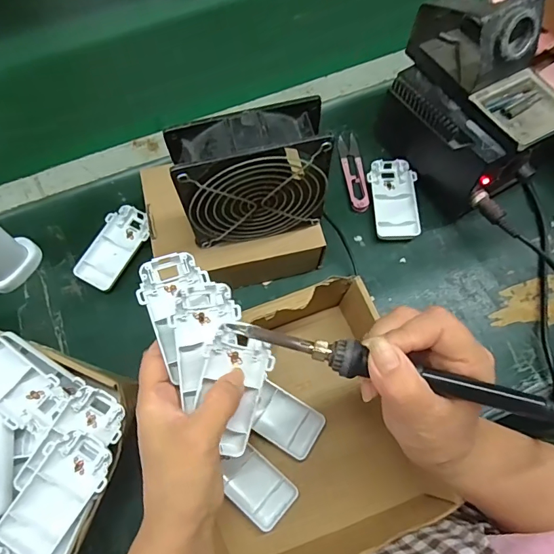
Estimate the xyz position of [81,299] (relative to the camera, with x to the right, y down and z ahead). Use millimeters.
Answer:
(-206, 24, 437)

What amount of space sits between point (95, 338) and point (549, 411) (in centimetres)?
39.6

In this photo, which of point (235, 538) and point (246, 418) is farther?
point (235, 538)

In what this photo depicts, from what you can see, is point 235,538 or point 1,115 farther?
point 1,115

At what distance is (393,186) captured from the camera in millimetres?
499

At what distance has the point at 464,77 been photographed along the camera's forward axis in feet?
1.468

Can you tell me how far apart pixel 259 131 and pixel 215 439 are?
213mm

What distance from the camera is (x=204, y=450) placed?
0.253 m

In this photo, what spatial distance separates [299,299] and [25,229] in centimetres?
31.8

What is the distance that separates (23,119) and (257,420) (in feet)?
2.258

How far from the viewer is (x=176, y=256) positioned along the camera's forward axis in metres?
0.315

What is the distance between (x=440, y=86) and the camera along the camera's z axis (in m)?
0.444

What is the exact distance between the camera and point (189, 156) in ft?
1.065

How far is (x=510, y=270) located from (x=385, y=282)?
5.18 inches

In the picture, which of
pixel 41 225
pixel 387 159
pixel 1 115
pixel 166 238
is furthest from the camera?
pixel 1 115

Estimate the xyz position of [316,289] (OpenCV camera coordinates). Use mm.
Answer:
(33, 12, 375)

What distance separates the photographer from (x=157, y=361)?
308 mm

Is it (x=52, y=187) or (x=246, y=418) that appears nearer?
(x=246, y=418)

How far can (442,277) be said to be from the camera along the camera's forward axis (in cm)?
46.1

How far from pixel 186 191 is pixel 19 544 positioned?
293 mm

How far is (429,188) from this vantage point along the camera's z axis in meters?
0.495

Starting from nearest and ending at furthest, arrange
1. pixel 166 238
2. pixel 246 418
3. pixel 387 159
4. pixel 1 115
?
1. pixel 246 418
2. pixel 166 238
3. pixel 387 159
4. pixel 1 115

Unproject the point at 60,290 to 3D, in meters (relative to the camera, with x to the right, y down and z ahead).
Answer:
(-0.230, 0.015, 0.440)
